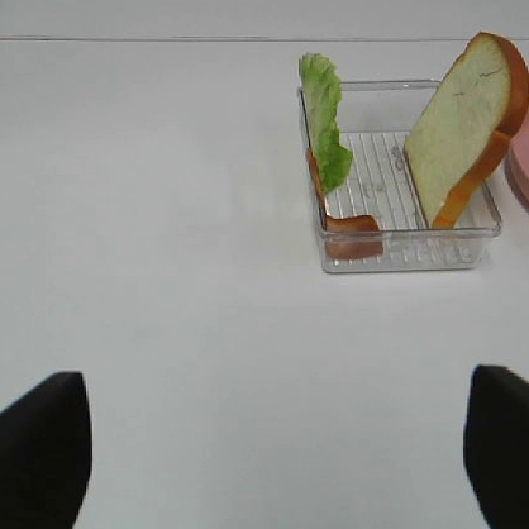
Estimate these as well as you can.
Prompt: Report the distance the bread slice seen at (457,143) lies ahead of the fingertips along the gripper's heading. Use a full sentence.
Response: Counting only the direction the gripper points, the bread slice seen at (457,143) is ahead of the jaw tips by 0.376 m.

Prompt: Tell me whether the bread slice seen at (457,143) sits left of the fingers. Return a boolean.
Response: false

